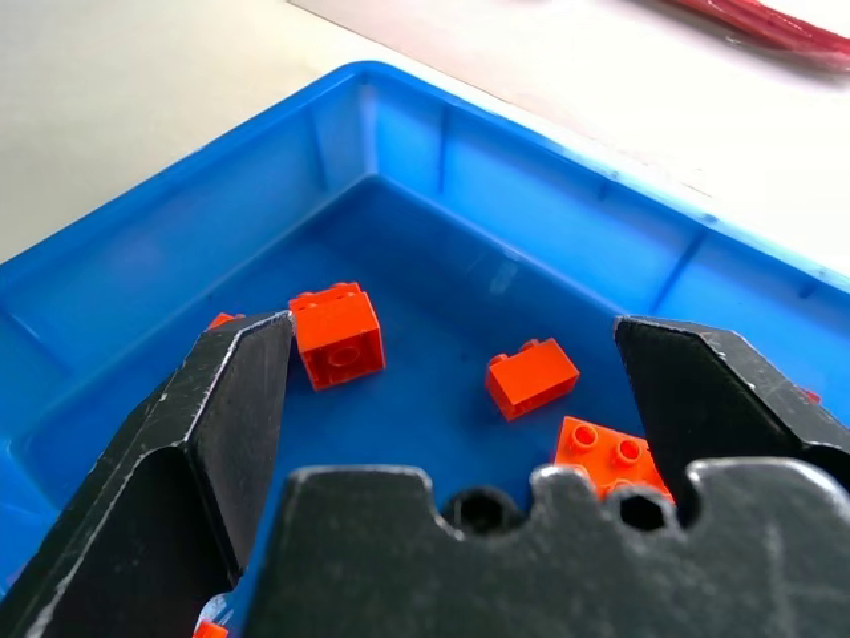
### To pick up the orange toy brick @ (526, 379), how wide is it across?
2.1 centimetres.

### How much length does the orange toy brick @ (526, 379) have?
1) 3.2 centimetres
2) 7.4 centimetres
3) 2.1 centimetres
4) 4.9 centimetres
1

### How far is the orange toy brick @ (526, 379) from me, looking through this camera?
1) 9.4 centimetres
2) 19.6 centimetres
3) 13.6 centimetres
2

